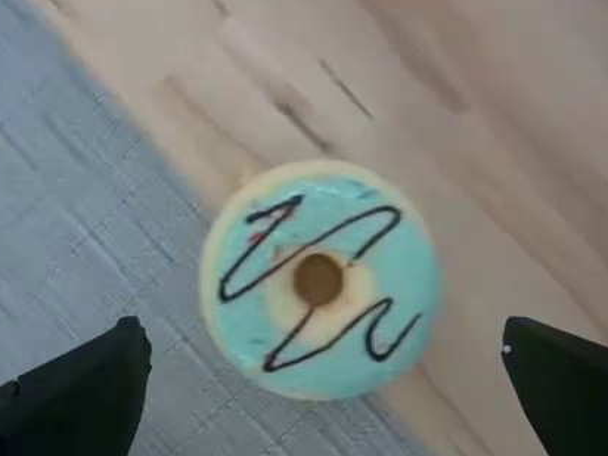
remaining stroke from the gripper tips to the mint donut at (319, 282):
2 in
